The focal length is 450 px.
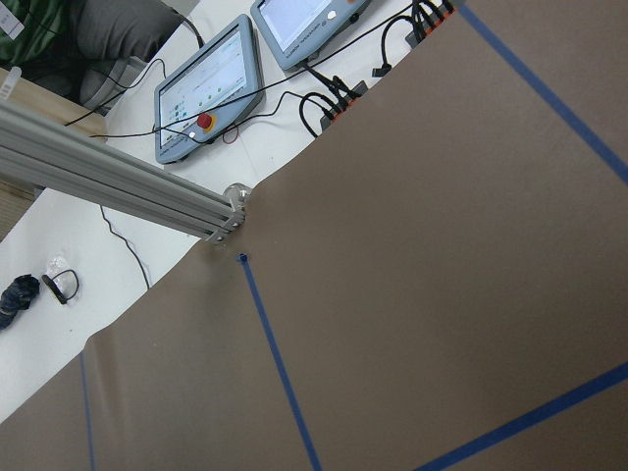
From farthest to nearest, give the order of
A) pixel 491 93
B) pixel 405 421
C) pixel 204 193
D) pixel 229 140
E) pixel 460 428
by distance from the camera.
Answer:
1. pixel 229 140
2. pixel 204 193
3. pixel 491 93
4. pixel 405 421
5. pixel 460 428

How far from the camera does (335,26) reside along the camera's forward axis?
2.436 ft

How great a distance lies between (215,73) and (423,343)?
2.343ft

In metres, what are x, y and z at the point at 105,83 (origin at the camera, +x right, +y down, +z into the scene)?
(-0.628, -0.450, 1.358)

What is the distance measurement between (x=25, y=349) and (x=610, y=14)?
1353 mm

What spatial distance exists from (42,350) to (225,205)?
798 mm

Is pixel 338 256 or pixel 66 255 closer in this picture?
pixel 338 256

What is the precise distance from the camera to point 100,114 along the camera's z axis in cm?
125.7

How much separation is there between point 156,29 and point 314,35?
66.1cm

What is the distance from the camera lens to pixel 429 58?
20.80 inches

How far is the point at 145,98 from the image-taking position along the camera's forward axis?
1.133 metres

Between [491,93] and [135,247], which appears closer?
[491,93]

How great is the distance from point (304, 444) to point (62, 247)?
3.162 ft

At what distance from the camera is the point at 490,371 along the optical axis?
1.329 feet

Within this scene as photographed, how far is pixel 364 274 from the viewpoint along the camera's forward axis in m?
0.507

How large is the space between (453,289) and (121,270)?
2.558 feet

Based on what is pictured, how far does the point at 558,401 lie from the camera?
369 mm

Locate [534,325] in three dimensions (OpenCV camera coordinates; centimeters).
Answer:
(19.0, 7.9, 39.4)

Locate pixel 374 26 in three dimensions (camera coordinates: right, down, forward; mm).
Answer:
(94, -330, 723)

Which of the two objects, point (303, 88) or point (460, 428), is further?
point (303, 88)

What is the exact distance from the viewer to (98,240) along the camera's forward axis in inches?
42.61

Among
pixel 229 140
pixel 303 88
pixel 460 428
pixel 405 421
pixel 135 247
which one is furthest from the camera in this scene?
pixel 135 247

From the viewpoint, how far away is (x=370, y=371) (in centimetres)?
47.3
